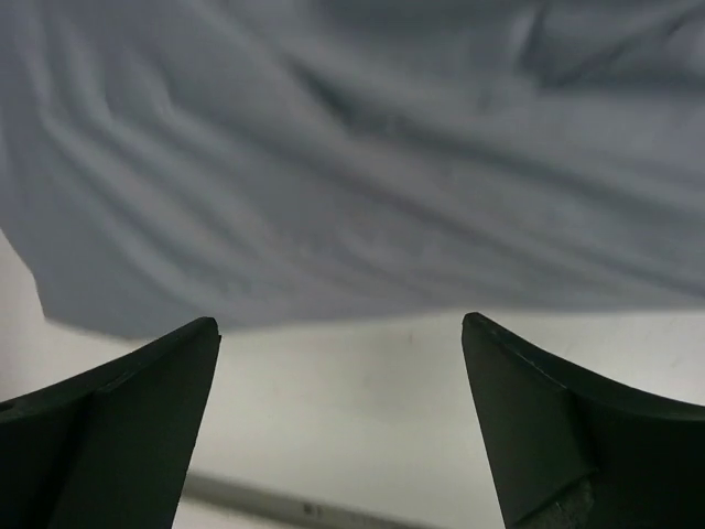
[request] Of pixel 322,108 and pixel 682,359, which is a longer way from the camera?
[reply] The farther one is pixel 322,108.
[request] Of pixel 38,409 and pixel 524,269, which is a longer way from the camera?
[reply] The farther one is pixel 524,269.
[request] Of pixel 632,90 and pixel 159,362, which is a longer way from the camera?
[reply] The farther one is pixel 632,90.
